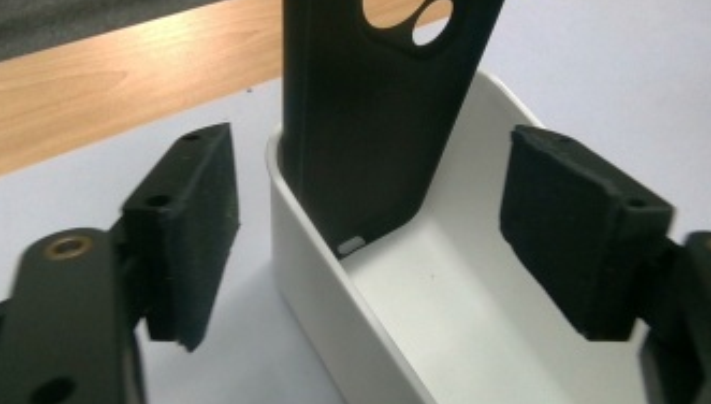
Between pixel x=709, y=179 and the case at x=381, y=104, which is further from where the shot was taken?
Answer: It would be pixel x=709, y=179.
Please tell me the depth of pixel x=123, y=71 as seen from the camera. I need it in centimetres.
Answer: The depth is 29.1 cm.
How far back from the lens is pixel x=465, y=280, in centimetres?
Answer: Estimated at 23.4 cm.
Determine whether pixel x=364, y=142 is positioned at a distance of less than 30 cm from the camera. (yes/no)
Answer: yes
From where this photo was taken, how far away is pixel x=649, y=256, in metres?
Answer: About 0.084 m from the camera.
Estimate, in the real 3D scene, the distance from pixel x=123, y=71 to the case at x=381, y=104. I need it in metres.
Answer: About 0.212 m, straight-line.
